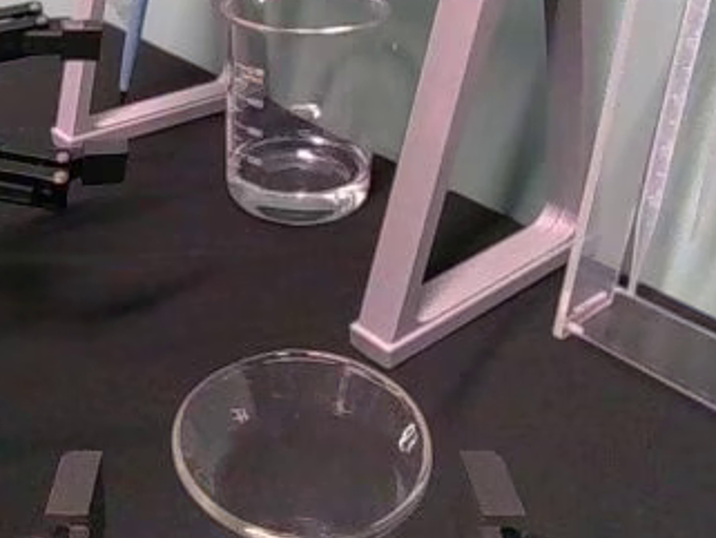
(1) How far off is point (217, 351) from whoever took this picture in millimetres? Tell me briefly.
Solution: Roughly 401 millimeters from the viewpoint.
(2) Guess how far point (592, 382) is from the lens. (Unit: millimetres) Tell me briefly.
Solution: Looks like 404 millimeters.
(3) Is point (594, 266) at a shallower depth than point (1, 41)?
Solution: no
(4) Determine whether point (491, 347) or point (592, 503) is closer to the camera. Tell me briefly.
Solution: Point (592, 503).
(5) Say the depth of point (320, 271). (Unit: millimetres) Tell me briefly.
Solution: It's about 464 millimeters away.
